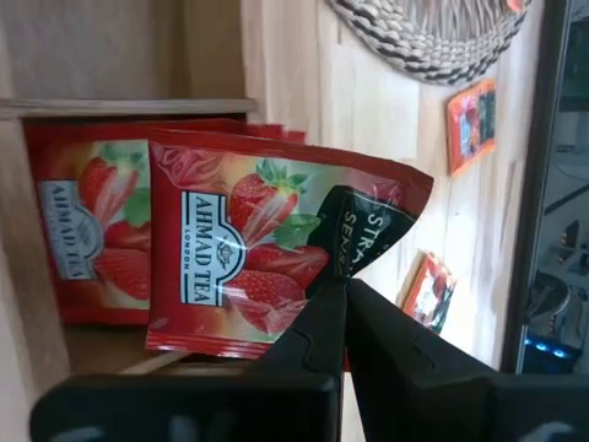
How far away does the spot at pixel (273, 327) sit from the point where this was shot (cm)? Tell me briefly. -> It's 11.7 centimeters away.
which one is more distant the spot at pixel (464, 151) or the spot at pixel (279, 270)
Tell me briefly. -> The farther one is the spot at pixel (464, 151).
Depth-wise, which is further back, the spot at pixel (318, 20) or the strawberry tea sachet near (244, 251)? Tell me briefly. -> The spot at pixel (318, 20), I'd say.
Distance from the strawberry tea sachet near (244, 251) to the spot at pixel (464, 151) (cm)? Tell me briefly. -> roughly 27.1 centimeters
